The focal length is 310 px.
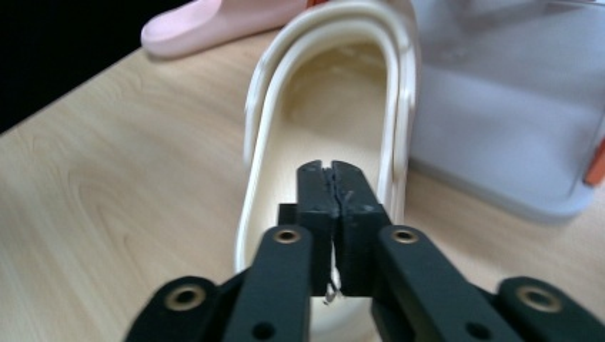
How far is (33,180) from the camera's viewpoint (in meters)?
0.301

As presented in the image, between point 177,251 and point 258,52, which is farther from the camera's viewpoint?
point 258,52

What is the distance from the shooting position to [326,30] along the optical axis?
0.166m

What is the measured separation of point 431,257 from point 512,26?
1.085 feet

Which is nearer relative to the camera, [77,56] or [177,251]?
[177,251]

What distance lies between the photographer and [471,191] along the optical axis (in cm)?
20.4

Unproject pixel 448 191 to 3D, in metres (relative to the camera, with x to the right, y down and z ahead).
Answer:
(0.100, 0.014, 0.211)

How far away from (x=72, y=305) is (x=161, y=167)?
12.1 centimetres

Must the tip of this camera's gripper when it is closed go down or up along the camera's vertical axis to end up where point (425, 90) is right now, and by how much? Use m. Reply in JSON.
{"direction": "up", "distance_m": 0.075}

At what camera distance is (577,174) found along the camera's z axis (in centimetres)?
19.0

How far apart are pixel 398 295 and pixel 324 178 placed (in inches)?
1.71

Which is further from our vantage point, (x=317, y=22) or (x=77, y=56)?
(x=77, y=56)

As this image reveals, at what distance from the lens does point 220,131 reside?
29.2cm

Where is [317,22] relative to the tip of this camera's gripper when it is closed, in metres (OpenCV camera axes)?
(0.000, -0.086, 0.052)

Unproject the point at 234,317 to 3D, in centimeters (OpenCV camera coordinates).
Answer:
(-1.1, 2.4, 5.0)

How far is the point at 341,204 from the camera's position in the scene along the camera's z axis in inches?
3.22

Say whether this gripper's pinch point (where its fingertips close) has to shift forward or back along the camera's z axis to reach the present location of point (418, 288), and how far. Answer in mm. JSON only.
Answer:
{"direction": "back", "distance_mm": 56}

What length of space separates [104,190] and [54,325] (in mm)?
110

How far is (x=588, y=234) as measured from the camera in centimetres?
17.7

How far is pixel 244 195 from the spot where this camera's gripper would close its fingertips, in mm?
139

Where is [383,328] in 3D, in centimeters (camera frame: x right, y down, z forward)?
(1.8, 3.5, 6.9)

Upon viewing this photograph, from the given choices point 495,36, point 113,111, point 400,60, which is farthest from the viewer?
point 113,111

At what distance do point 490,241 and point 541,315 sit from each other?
154 mm

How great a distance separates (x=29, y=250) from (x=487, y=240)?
338 millimetres

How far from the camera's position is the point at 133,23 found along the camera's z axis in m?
0.476

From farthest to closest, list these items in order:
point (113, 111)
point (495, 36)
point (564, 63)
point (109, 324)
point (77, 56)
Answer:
point (77, 56) → point (113, 111) → point (495, 36) → point (564, 63) → point (109, 324)

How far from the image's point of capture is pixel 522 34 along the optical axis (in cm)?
28.6
